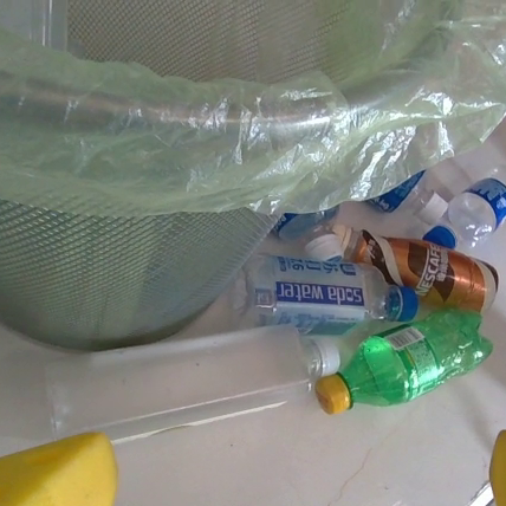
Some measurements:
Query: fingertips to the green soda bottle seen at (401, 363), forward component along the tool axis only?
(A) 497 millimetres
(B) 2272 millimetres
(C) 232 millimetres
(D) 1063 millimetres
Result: C
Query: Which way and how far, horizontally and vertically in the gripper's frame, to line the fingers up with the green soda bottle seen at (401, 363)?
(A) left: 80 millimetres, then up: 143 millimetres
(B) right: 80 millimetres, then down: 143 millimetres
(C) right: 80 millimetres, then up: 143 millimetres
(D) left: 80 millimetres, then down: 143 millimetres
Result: B
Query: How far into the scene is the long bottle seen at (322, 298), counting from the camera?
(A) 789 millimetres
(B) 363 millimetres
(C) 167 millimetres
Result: B
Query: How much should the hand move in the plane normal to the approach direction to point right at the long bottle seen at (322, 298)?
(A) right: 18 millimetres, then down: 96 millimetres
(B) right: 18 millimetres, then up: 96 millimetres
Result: A
